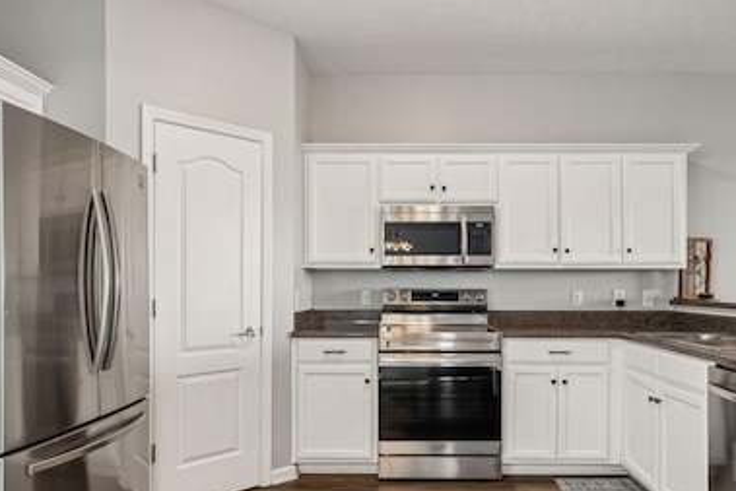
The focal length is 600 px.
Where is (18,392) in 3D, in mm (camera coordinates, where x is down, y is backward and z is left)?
(488, -1977, 1143)

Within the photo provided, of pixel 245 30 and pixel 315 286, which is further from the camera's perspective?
pixel 315 286

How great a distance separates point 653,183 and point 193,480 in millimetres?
3540

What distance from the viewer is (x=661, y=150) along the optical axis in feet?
13.5

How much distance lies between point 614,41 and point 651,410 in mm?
2399

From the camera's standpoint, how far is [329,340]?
3824 mm

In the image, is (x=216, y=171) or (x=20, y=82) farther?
(x=216, y=171)

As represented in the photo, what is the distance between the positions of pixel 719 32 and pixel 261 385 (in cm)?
364

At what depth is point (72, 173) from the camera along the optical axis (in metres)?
2.32

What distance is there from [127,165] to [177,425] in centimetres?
144

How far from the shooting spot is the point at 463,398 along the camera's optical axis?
3.67 meters

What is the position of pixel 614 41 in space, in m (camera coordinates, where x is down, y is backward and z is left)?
(-1.34, -3.99, -1.63)

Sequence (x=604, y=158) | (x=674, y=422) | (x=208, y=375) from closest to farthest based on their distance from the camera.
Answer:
1. (x=674, y=422)
2. (x=208, y=375)
3. (x=604, y=158)

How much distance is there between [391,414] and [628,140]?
2746 millimetres

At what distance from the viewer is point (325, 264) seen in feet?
13.8

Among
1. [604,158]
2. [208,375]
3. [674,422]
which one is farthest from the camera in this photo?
[604,158]

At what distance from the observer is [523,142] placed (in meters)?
4.55

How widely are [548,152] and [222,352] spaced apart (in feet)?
8.38

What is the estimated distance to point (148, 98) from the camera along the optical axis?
3.36m

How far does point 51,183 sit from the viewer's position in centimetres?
220

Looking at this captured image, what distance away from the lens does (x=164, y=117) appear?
11.0 feet

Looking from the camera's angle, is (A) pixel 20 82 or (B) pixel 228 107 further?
(B) pixel 228 107

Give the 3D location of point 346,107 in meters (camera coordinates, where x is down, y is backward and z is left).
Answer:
(-1.04, -4.68, 0.16)
